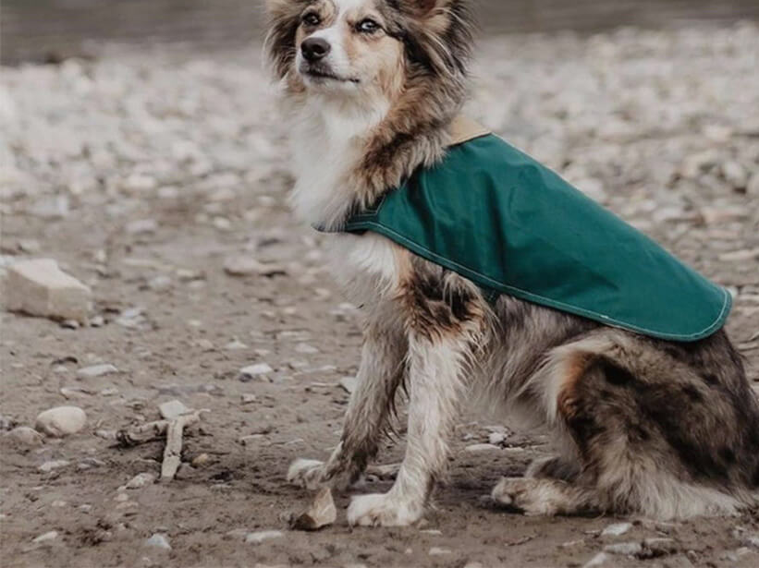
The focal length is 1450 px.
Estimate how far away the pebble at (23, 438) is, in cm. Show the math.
Endpoints: (7, 443), (40, 433)
Actual size ≈ 15.4 cm
Size in pixels = sqrt((40 - 7)^2 + (443 - 433)^2) = 34 px
Depth = focal length * actual size / size in pixels = 1450 * 15.4 / 34 = 656.8 cm
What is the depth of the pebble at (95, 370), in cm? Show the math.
Endpoints: (76, 373), (117, 368)
Actual size ≈ 20.9 cm
Size in pixels = sqrt((117 - 76)^2 + (373 - 368)^2) = 41 px
Depth = focal length * actual size / size in pixels = 1450 * 20.9 / 41 = 739.1 cm
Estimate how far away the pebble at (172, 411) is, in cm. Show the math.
Endpoints: (160, 415), (186, 406)
Actual size ≈ 13.3 cm
Size in pixels = sqrt((186 - 160)^2 + (415 - 406)^2) = 28 px
Depth = focal length * actual size / size in pixels = 1450 * 13.3 / 28 = 688.8 cm
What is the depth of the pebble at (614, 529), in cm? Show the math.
Endpoints: (601, 531), (631, 528)
Actual size ≈ 11.0 cm
Size in pixels = sqrt((631 - 601)^2 + (531 - 528)^2) = 30 px
Depth = focal length * actual size / size in pixels = 1450 * 11.0 / 30 = 531.7 cm
